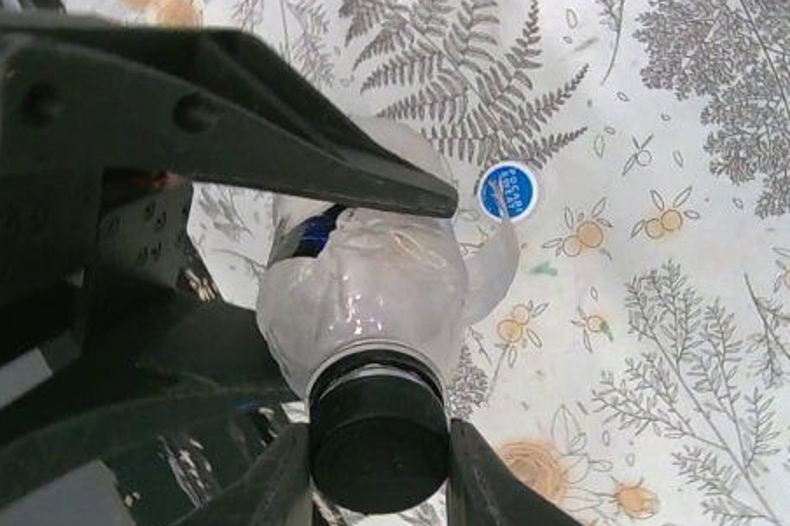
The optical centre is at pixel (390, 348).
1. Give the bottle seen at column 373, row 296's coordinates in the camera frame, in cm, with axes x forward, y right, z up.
(16.0, -0.4, 1.2)
